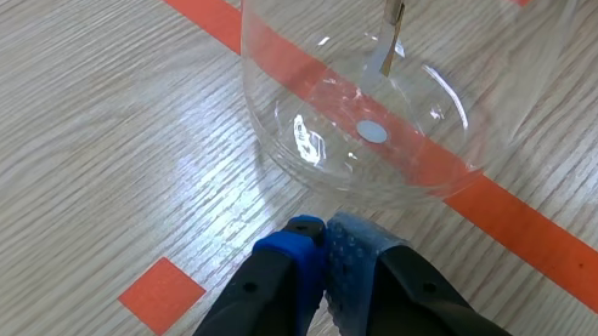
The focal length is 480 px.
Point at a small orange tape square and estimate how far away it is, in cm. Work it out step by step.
Pixel: (164, 292)
Edges: (139, 317), (183, 273)
Size in the image = sqrt((183 - 139)**2 + (317 - 273)**2) = 62 px
Real size ~ 1.9 cm
Distance = focal length * real size / size in the image = 480 * 1.9 / 62 = 14.7 cm
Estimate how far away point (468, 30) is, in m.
0.21
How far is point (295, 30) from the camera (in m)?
0.21
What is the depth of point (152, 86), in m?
0.20
